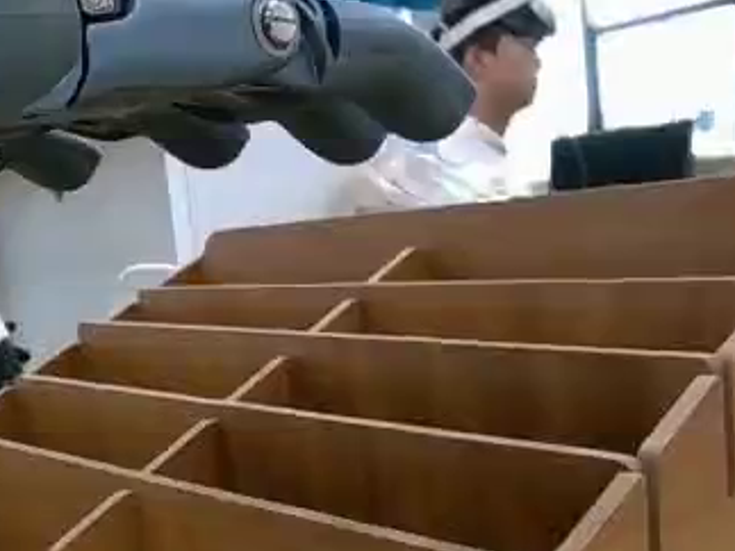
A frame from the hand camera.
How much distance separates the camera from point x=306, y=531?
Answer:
16.3cm
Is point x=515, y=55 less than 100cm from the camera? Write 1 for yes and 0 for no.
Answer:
0
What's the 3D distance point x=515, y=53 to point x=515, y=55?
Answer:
0.4cm
